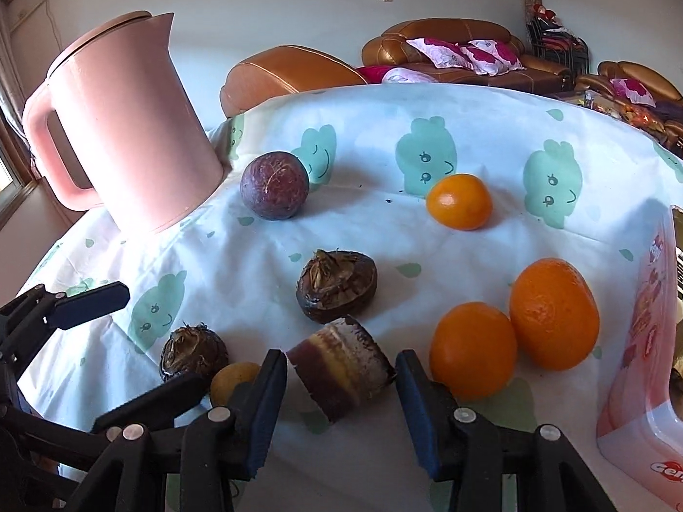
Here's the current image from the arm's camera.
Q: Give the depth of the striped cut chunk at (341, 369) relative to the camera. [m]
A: 0.098 m.
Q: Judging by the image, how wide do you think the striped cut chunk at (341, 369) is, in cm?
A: 3.0 cm.
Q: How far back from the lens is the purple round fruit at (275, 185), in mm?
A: 182 mm.
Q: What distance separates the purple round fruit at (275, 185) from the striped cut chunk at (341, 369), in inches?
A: 5.1 in.
